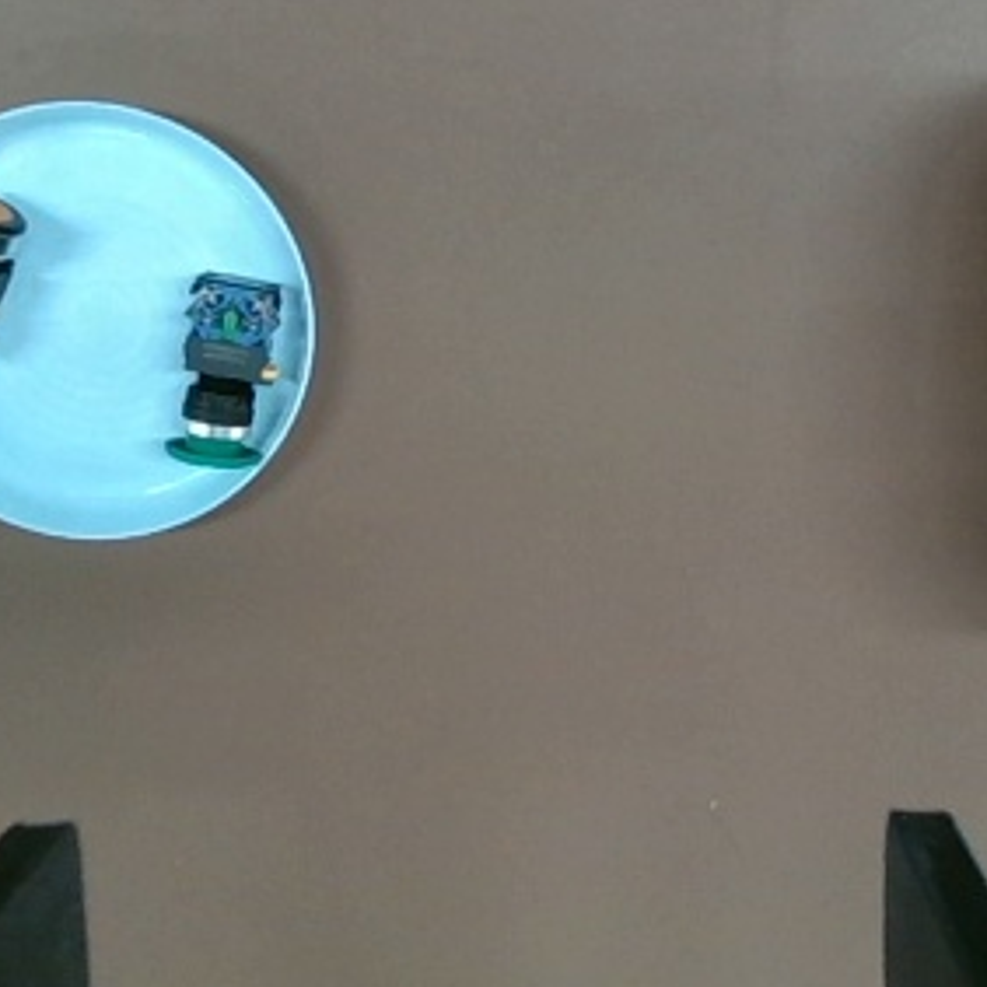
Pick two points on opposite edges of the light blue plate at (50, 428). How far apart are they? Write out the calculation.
Physical size ≈ 18.4 cm
Edges: (85, 103), (85, 537)
Size in the image = 537 − 103 = 434 px
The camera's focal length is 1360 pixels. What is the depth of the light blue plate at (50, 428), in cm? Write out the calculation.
Depth = focal length × physical size / size in the image = 1360 × 18.4 / 434 = 57.7 cm
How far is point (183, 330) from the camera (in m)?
0.582
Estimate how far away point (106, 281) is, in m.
0.576
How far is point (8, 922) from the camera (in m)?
0.130
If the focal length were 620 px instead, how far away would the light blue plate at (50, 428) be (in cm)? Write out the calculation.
Depth = focal length × physical size / size in the image = 620 × 18.4 / 434 = 26.3 cm
